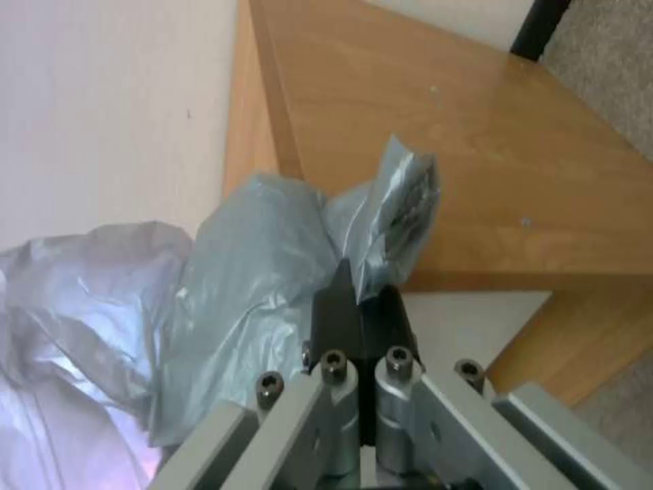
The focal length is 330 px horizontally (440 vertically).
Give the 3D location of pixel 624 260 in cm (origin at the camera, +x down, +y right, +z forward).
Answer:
(0.8, 21.2, 23.2)

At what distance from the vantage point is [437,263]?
0.166 m

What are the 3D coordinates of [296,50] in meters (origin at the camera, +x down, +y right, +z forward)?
(-0.115, -0.023, 0.257)

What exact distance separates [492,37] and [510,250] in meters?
0.398

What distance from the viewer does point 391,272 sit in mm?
116

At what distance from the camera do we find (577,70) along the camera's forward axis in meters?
0.453

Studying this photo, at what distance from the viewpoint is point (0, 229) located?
0.447 meters

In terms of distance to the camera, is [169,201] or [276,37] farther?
[169,201]

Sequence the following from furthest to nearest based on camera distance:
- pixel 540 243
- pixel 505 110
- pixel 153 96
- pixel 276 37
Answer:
pixel 153 96 → pixel 505 110 → pixel 276 37 → pixel 540 243

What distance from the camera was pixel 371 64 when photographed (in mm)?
287

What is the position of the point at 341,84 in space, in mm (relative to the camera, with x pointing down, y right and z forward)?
(-90, 11, 245)

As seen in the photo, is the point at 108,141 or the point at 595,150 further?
the point at 108,141

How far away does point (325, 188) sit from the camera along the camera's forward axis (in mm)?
170

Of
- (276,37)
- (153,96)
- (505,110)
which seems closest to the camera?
(276,37)

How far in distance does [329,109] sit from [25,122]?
0.399m

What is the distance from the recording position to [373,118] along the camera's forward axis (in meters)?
0.230

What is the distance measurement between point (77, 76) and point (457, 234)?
433 mm

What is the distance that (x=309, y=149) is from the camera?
0.185 meters

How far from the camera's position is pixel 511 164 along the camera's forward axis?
0.260 m

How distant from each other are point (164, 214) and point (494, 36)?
0.537 metres

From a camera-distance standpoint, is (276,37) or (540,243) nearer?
(540,243)

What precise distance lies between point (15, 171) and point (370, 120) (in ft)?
1.519

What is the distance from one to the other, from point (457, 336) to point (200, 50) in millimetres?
376
